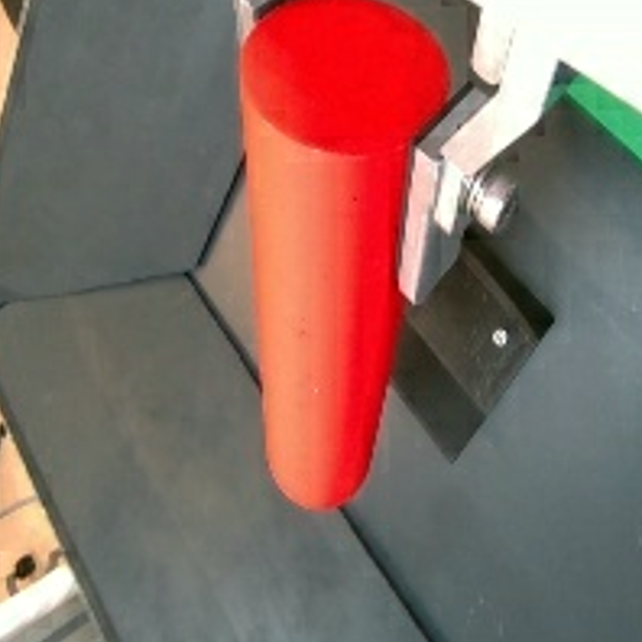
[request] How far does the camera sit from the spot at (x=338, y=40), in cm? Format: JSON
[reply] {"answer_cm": 11.8}
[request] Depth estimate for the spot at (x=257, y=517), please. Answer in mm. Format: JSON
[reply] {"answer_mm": 472}
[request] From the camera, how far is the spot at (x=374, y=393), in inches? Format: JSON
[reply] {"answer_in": 6.8}
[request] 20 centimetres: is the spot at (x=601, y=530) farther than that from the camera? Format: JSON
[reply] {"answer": true}
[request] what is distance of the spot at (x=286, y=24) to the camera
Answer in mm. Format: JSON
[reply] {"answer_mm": 122}
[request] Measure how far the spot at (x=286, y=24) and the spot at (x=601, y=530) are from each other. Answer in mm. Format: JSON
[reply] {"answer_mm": 365}
